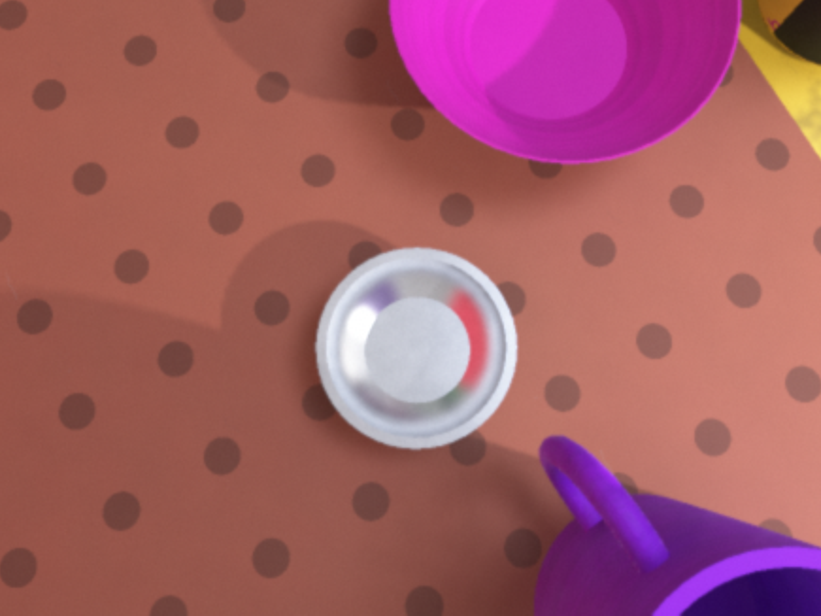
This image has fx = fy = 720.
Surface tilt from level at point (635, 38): 46 degrees
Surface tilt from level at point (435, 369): 0 degrees
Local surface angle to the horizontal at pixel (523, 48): 0 degrees
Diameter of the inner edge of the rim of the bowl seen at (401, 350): 72mm
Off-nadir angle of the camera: 8 degrees
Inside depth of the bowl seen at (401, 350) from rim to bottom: 17mm
